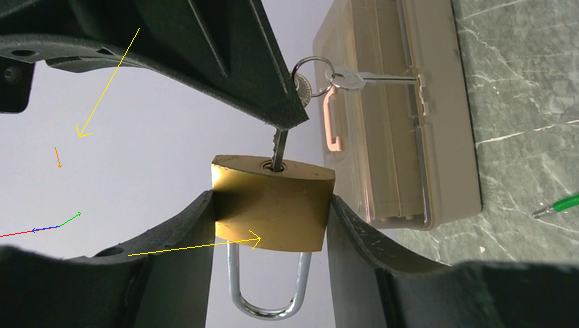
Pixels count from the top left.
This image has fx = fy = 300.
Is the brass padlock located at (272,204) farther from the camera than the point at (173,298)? yes
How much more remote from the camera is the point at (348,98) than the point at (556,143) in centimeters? 13.0
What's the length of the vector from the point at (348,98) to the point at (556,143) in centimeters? 28.7
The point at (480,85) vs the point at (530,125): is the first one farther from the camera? yes
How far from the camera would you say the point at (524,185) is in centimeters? 41.8
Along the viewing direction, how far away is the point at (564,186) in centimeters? 36.8
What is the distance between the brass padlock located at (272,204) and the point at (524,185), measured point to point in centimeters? 44.8
